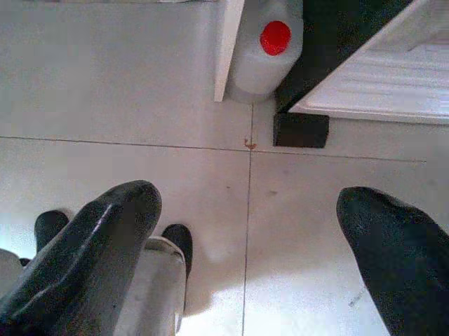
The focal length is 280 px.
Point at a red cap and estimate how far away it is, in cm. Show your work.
Pixel: (266, 49)
Edges: (262, 32), (288, 44)
Apparent size = √((288 - 262)² + (44 - 32)²) = 29 px
True size ≈ 4.3 cm
Depth = focal length · true size / apparent size = 280 · 4.3 / 29 = 41.5 cm
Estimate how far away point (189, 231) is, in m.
0.619
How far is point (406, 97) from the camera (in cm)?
56.1
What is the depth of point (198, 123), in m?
0.610
